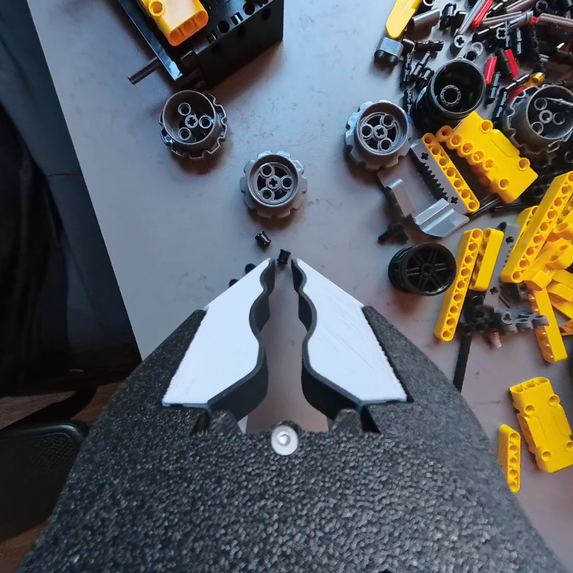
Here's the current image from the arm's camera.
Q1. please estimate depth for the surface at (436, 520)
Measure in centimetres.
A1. approximately 4.1 centimetres

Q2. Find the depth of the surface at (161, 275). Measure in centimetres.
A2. approximately 15.5 centimetres

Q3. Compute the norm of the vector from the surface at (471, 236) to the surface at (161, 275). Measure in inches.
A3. approximately 7.7 inches

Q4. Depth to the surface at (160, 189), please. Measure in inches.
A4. approximately 6.0 inches

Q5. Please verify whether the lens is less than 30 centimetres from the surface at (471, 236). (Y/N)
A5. Y

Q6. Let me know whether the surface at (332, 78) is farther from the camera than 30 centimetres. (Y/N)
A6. N

